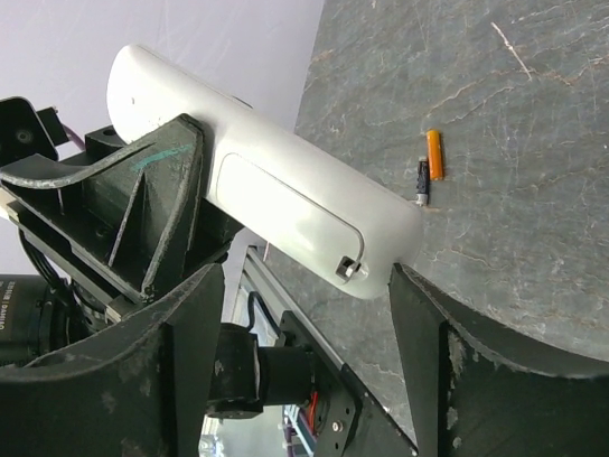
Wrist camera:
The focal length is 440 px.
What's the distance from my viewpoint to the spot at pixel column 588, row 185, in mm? about 249 mm
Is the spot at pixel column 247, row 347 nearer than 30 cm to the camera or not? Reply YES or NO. NO
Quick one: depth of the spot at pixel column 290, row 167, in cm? about 15.2 cm
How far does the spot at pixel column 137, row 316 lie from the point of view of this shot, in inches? about 4.0 in
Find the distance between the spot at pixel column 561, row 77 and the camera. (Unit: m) about 0.273 m
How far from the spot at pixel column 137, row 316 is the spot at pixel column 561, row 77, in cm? about 29.0 cm
